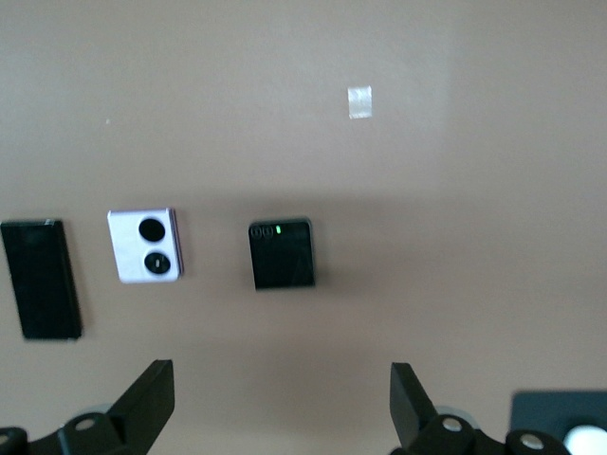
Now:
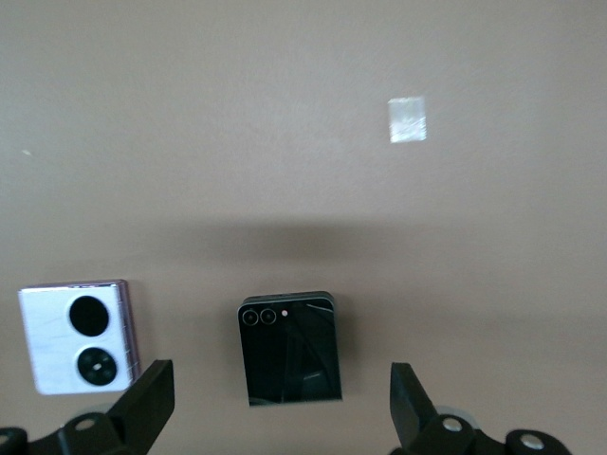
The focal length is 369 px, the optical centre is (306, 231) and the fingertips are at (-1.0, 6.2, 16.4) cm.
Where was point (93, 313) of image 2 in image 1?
[154, 228]
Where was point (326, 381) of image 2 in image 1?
[305, 274]
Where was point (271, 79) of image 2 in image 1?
[270, 72]
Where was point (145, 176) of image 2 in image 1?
[187, 139]
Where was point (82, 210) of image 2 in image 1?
[145, 161]
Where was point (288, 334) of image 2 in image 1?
[281, 244]
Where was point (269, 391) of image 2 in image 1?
[269, 280]
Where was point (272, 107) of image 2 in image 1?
[271, 92]
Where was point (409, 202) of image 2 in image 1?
[361, 159]
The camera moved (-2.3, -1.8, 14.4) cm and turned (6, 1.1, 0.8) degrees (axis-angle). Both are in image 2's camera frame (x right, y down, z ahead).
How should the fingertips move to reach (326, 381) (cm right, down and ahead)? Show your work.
Same point in image 1: (305, 274)
Lens distortion: small
With the camera's turn undone = (305, 274) rotated by (-6, -1.1, -0.8) degrees = (299, 314)
Disparity in y = 314 - 381 = -67 px
Pixels from centre = 314 - 231 = 83 px
Depth = (focal length * move down - pixels from centre * move ahead) / disparity = (369 * (-1.8) - 83 * 14.4) / (-67) = (-664.2 - 1195.2) / (-67) = -1859.4 / (-67) = 27.8 cm
Right of the camera = (x - centre x) * depth / focal length = (326 - 306) * 27.8 / 369 = 1.5 cm
Down from the camera = (y - centre y) * depth / focal length = (381 - 231) * 27.8 / 369 = 11.3 cm
Offset = (right, down, depth) - fingertips = (1.5, 11.3, 27.8) - (-1.0, 6.2, 16.4) = (2.5, 5.1, 11.4) cm
Would closing now pinch that exact spot? no
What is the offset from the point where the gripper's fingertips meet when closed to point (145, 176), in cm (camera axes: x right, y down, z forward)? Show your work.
Same point in image 1: (187, 139)
Lens distortion: small
With the camera's turn undone = (187, 139) rotated by (-6, -1.1, -0.8) degrees = (181, 180)
Disparity in x = 181 - 145 = 36 px
Pixels from centre = 181 - 306 = -125 px
Depth = (focal length * move right - pixels from centre * move ahead) / disparity = (369 * (-2.3) - (-125) * 14.4) / 36 = (-848.7 - (-1800)) / 36 = 951.3 / 36 = 26.4 cm
Right of the camera = (x - centre x) * depth / focal length = (145 - 306) * 26.4 / 369 = -11.5 cm
Down from the camera = (y - centre y) * depth / focal length = (176 - 231) * 26.4 / 369 = -3.9 cm
Offset = (right, down, depth) - fingertips = (-11.5, -3.9, 26.4) - (-1.0, 6.2, 16.4) = (-10.5, -10.1, 10.0) cm
Would closing now pinch that exact spot? no
